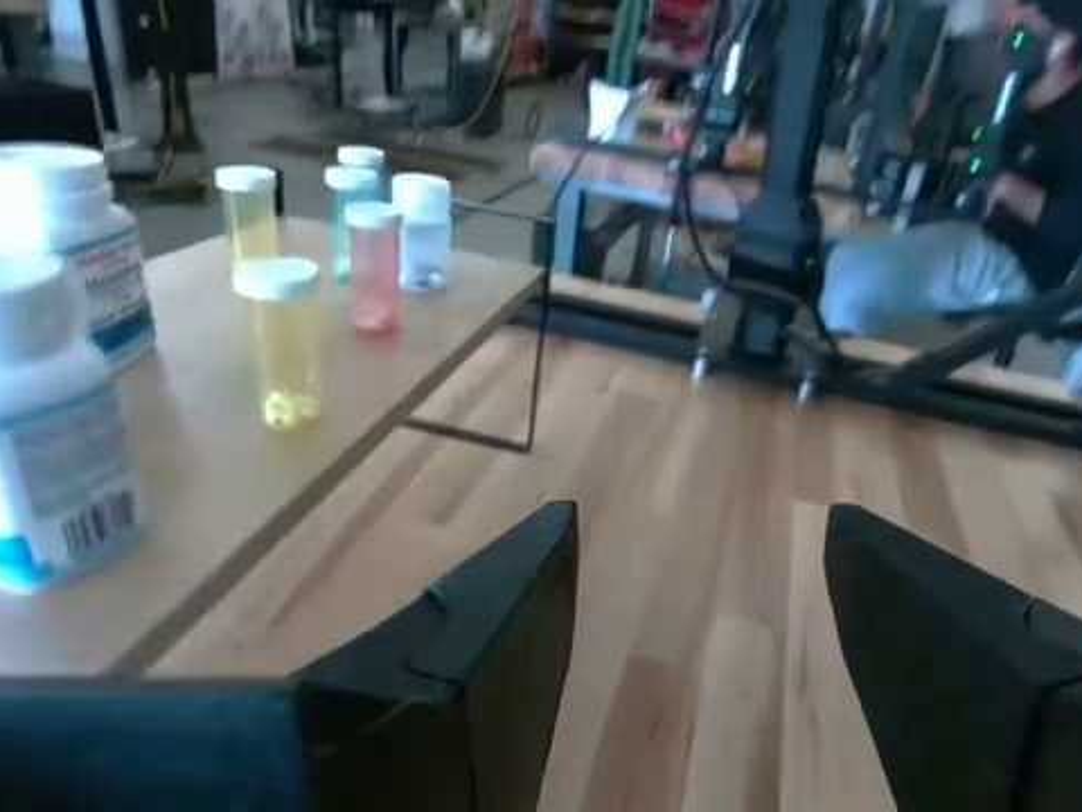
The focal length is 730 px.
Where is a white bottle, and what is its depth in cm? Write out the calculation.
Pixel: (30, 486)
Edges: (32, 256), (32, 589)
Size in the image = 589 - 256 = 333 px
Physical size: about 8.7 cm
Distance from the camera = focal length * physical size / size in the image = 730 * 8.7 / 333 = 19.1 cm
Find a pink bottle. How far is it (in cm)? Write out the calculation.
Pixel: (370, 217)
Edges: (373, 204), (373, 334)
Size in the image = 334 - 204 = 130 px
Physical size: about 6.4 cm
Distance from the camera = focal length * physical size / size in the image = 730 * 6.4 / 130 = 35.9 cm
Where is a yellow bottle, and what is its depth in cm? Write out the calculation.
Pixel: (276, 280)
Edges: (276, 258), (280, 429)
Size in the image = sqrt((280 - 276)^2 + (429 - 258)^2) = 171 px
Physical size: about 6.6 cm
Distance from the camera = focal length * physical size / size in the image = 730 * 6.6 / 171 = 28.2 cm
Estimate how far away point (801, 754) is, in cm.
36.4
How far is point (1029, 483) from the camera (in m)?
0.641
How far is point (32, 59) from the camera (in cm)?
335.6
